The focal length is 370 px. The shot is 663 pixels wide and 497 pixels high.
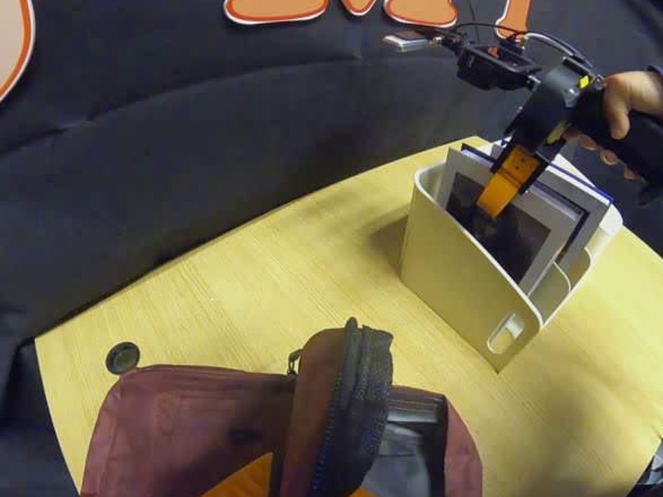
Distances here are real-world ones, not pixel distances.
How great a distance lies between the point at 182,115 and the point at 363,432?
0.39m

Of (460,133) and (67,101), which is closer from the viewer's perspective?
(67,101)

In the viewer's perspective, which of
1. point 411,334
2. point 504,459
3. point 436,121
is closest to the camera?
point 504,459

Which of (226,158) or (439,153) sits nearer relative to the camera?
(226,158)

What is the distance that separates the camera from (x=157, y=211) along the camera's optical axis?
0.45 metres

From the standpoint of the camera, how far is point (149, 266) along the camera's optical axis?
20.59 inches

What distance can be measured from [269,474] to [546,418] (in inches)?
18.34

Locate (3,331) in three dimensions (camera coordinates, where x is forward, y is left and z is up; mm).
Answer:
(360, 483, -111)

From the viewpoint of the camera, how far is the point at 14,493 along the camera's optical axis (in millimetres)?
253

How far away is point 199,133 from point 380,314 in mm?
369

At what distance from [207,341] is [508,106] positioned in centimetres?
82.4

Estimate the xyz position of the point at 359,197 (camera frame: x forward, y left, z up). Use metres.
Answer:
(0.703, -0.056, 0.115)

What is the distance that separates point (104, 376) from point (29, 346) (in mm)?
175

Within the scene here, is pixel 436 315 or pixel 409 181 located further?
pixel 409 181

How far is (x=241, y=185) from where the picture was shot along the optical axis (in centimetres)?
51.7

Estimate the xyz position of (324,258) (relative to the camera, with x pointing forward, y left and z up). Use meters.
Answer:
(0.590, 0.011, -0.017)

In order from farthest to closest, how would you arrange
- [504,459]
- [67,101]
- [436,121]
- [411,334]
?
1. [436,121]
2. [411,334]
3. [504,459]
4. [67,101]

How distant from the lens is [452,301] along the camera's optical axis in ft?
1.53

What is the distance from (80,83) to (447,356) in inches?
22.35

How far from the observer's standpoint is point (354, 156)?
645mm

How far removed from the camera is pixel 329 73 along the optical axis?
437 millimetres

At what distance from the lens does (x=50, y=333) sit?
45.9 cm

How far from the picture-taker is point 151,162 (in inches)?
14.94
